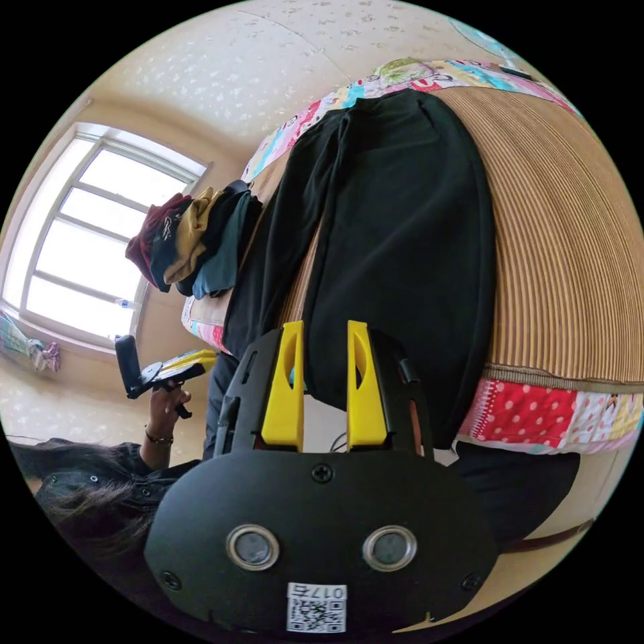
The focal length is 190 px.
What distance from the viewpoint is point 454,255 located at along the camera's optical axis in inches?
7.19

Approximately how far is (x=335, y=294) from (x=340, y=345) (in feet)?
0.26

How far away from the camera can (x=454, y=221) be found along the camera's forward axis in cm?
18.5

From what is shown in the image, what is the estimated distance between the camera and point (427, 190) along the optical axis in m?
0.22

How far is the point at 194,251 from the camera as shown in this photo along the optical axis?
47.2 cm

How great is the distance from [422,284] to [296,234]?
292 millimetres

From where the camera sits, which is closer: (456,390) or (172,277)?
(456,390)

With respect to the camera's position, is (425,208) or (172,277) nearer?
(425,208)

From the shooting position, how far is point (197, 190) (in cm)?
121.7

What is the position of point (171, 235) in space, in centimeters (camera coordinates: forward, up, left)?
(43.5, 29.5, 48.1)

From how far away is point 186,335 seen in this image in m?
1.40

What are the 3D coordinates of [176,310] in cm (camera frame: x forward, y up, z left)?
(130.9, 15.1, 125.2)

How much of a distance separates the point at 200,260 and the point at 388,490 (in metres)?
0.69

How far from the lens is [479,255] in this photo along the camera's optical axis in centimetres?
16.5

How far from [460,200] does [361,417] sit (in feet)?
0.97

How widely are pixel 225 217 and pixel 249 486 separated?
0.71 m

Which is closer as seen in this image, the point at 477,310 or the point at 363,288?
the point at 477,310

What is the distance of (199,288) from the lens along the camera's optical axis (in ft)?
1.92

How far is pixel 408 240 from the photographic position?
0.22m

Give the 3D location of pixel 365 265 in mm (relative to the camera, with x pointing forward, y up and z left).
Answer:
(259, 91, -61)

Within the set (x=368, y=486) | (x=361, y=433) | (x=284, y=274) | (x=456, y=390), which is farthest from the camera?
(x=284, y=274)

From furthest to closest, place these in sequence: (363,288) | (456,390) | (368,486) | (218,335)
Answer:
1. (218,335)
2. (363,288)
3. (456,390)
4. (368,486)

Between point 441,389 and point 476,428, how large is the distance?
0.07m
